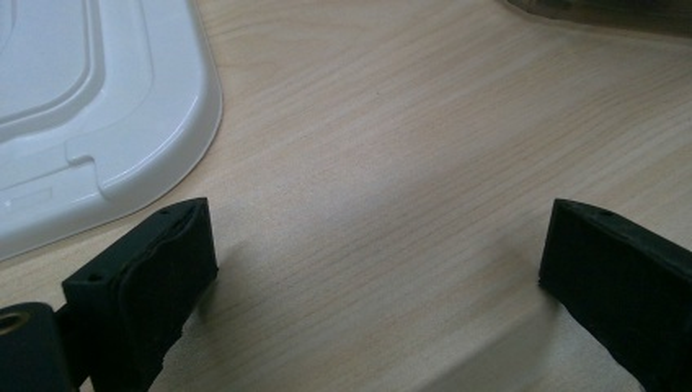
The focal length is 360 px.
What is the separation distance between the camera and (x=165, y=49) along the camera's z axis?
12.2 cm

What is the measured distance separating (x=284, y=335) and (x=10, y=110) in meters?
0.113

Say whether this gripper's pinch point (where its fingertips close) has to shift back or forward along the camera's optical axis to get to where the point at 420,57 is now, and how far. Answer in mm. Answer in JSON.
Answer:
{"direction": "forward", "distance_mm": 23}

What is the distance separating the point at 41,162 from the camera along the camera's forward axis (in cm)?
10.4

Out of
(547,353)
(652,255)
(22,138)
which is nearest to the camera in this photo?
(652,255)

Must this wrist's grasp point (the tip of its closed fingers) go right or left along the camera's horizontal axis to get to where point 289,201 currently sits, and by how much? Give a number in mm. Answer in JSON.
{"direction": "left", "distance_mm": 27}

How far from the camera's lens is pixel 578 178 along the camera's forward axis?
11.3 centimetres

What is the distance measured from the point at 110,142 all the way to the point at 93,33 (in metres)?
0.057

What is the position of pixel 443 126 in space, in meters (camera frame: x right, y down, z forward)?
(0.033, -0.024, 0.122)

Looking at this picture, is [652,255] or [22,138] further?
[22,138]

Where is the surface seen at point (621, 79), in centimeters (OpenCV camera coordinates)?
(10.3, -4.4, 13.1)

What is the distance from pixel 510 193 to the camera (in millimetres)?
111

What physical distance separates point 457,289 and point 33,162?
0.424 ft

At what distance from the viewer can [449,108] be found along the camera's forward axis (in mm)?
125

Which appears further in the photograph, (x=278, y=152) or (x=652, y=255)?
(x=278, y=152)

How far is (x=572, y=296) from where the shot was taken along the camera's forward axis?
79 millimetres

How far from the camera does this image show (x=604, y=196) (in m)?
0.110

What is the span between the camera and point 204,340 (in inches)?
3.67

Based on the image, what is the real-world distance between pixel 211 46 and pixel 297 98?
45mm

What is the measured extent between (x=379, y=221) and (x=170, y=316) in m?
0.061

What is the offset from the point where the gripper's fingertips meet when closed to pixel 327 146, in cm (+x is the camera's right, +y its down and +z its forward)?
(-1.6, -2.4, 0.6)

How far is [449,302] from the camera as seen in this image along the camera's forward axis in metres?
0.097

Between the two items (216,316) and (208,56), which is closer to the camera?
(216,316)

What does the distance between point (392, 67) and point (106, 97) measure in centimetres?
10.1

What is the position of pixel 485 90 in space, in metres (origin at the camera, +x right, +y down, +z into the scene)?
(0.051, -0.039, 0.129)

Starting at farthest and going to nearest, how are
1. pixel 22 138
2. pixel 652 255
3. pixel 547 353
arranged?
pixel 22 138
pixel 547 353
pixel 652 255

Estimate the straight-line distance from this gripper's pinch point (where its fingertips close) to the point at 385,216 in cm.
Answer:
0.6
